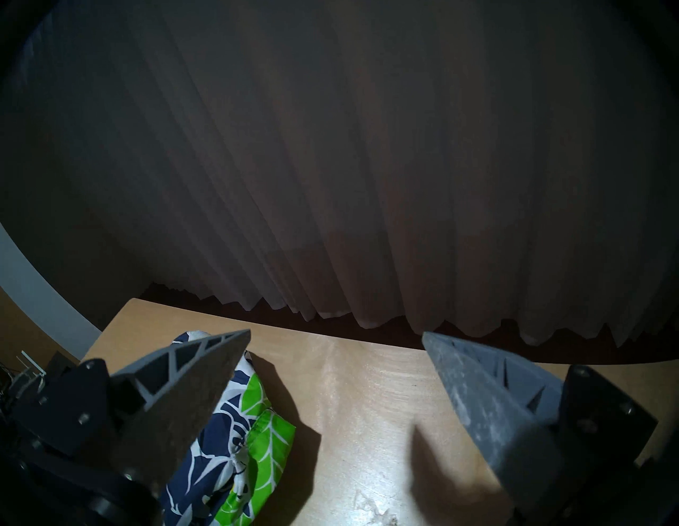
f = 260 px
<question>Quick one: point (364, 130) or point (529, 94), which is farther out from the camera?</question>
<answer>Point (364, 130).</answer>
<question>Can you measure point (526, 173) to point (526, 384)? Give it in centimeters. No need to be exact.</question>
<answer>69 cm.</answer>
<question>What's the camera depth reading for point (526, 384)? Give it in centimeters. No need to be exact.</question>
<answer>7 cm.</answer>
<question>How far does point (526, 173) lie from the point of view of this shot? Give it in centimeters. No need to be exact.</question>
<answer>56 cm.</answer>
<question>What is the Euclidean distance between point (455, 246) and point (478, 336)? Give it in centimeters. No need to be exact.</question>
<answer>46 cm.</answer>
<question>Any idea how far point (529, 94) is from point (137, 97)? Give it in centimeters. No need to be exact.</question>
<answer>121 cm.</answer>
<question>Is point (137, 97) in excess of 200 cm from the lens? (Y/N)</question>
<answer>N.</answer>
<question>Okay, point (478, 336) versus point (455, 246): which one's closer to the camera?</question>
<answer>Point (455, 246).</answer>
